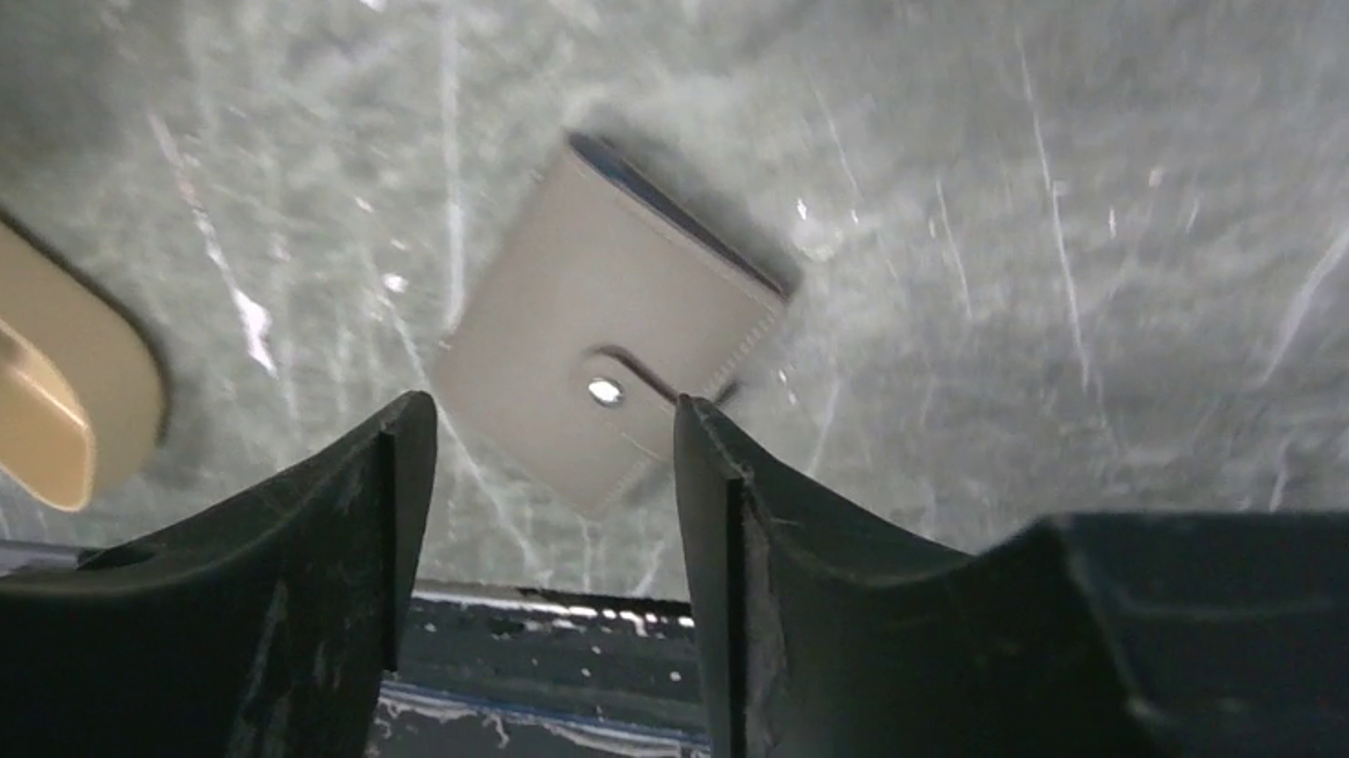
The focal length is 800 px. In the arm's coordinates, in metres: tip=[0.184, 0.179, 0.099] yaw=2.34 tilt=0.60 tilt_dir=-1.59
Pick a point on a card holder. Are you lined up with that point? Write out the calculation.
Card holder: at (621, 312)
Spot straight below the gripper: (694, 267)
Error right in the picture ≈ -0.020 m
Error up in the picture ≈ -0.017 m
Picture right, in the arm's axes = (cos(yaw), sin(yaw)) = (cos(2.34), sin(2.34)) = (-0.696, 0.718)
Picture up, in the arm's axes = (-sin(yaw), cos(yaw)) = (-0.718, -0.696)
Move = error right × picture right + error up × picture up = -0.020 × (-0.696, 0.718) + (-0.017) × (-0.718, -0.696) = (0.026, -0.003) m
Target = tip + move = (0.184, 0.179) + (0.026, -0.003) = (0.210, 0.176) m
Length of the move = √(0.026² + (-0.003)²) = 0.026 m
Lined up (within 0.02 m)? 0.026 ≥ 0.02, so no
